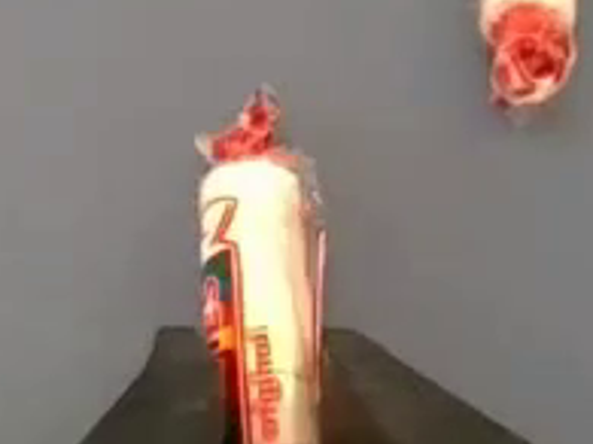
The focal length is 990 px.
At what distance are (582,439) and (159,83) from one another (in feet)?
0.19

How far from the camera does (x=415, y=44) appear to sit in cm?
11.7

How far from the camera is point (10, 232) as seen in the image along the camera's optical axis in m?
0.10

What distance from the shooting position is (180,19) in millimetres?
118

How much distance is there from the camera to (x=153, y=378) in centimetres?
9.1

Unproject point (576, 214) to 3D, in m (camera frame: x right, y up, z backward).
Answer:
(0.028, 0.001, -0.105)

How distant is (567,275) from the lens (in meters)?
0.10

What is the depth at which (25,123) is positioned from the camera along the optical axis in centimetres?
10.7

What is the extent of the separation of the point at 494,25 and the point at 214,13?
32mm

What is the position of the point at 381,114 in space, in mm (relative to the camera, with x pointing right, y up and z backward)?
(9, 12, -111)

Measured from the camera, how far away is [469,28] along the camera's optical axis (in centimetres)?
11.9

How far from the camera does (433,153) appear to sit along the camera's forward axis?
0.11m

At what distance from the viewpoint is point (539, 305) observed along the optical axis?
0.10 m

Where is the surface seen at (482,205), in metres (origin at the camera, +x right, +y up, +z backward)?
(0.019, 0.002, -0.104)

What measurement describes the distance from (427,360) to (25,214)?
0.141ft
